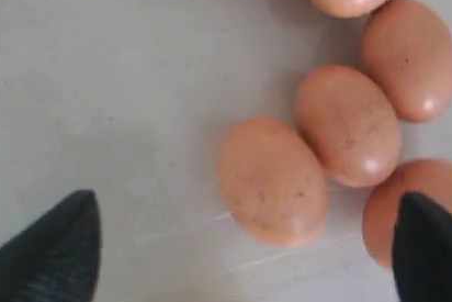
The distance between the camera and the brown egg @ <273, 189> comes out to 8.2 in.
The left-right offset of the brown egg @ <273, 189> with respect to the end effector is 0.4 in right.
